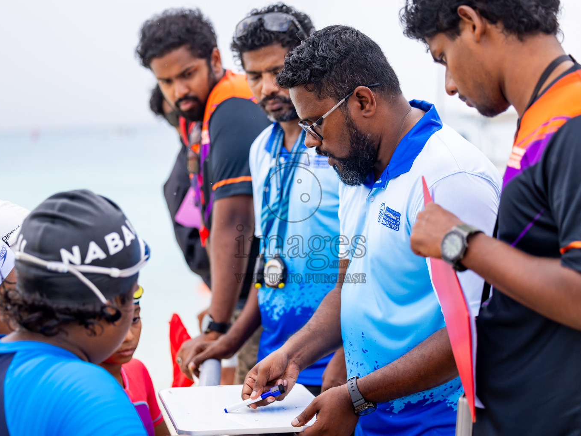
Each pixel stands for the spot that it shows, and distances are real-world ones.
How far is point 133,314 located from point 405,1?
1.00 m

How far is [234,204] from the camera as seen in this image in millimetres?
2574

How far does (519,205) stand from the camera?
40.6 inches

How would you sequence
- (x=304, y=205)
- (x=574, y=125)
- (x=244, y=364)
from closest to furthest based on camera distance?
1. (x=574, y=125)
2. (x=304, y=205)
3. (x=244, y=364)

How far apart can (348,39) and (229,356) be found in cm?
146

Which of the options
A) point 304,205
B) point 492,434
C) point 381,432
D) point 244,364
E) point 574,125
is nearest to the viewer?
point 574,125

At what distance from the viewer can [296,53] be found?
1736mm

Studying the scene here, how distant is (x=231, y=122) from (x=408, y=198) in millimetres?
1396

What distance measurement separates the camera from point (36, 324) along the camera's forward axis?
1.12 meters

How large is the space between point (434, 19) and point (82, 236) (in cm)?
88

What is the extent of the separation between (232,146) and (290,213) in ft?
1.95

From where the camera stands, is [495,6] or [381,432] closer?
[495,6]

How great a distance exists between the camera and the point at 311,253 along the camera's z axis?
2.13 metres

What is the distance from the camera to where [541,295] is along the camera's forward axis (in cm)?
93

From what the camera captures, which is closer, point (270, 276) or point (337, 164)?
point (337, 164)

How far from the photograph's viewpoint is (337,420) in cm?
149

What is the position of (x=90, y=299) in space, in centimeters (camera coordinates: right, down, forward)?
(-43, 17, 114)

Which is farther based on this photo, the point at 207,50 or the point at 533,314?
the point at 207,50

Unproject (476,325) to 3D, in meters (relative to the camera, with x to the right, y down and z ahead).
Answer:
(0.43, 0.25, 1.22)

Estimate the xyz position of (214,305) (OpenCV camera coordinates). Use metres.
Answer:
(-0.36, 0.42, 2.54)

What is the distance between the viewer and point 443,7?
1136 millimetres

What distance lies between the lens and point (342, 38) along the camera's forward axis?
5.55ft

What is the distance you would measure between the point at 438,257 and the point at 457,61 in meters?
0.44
